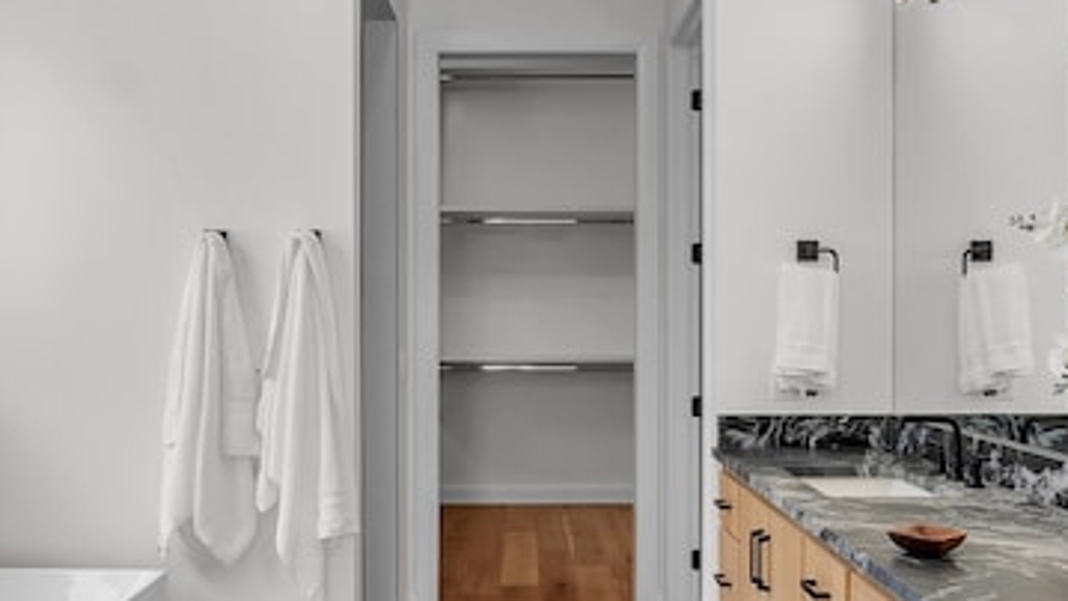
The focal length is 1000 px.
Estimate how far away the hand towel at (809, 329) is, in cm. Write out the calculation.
Opposite edges: (809, 263), (803, 395)
True size ≈ 34.1 cm
Size in pixels = √((809 − 803)² + (395 − 263)²) = 132 px
Distance = focal length × true size / size in pixels = 1000 × 34.1 / 132 = 258.3 cm
